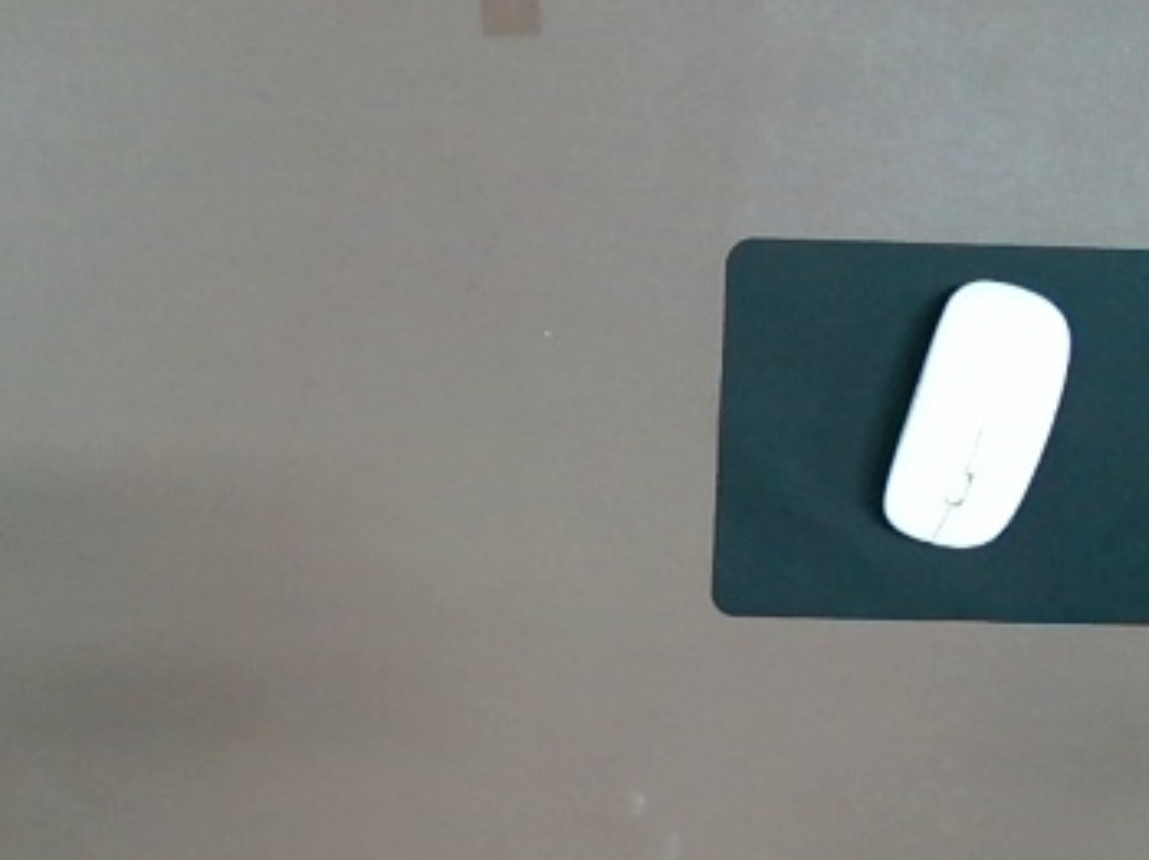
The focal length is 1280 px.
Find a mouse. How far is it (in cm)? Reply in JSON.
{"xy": [973, 411], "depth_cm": 52.1}
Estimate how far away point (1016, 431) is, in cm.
52.4
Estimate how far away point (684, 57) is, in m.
0.521
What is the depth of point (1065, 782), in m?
0.574
